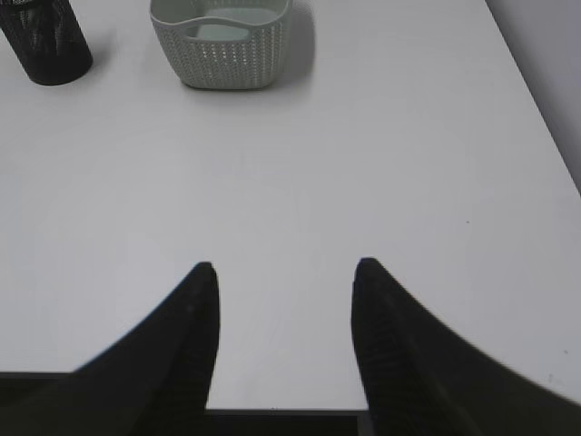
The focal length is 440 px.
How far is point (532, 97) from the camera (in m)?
0.489
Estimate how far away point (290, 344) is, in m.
0.324
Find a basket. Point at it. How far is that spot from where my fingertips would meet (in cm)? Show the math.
Where the fingertips would meet: pixel (288, 294), depth ≈ 12.1 cm
Basket: pixel (221, 44), depth ≈ 45.7 cm
Ahead = object depth - fingertip depth = 45.7 - 12.1 = 33.6 cm
Right of the fingertips ≈ -7.2 cm
Down from the fingertips ≈ -18.5 cm
Distance = √(ahead² + right² + down²) = √(33.6² + (-7.2)² + (-18.5)²) = 39.0 cm
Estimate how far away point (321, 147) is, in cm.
45.1
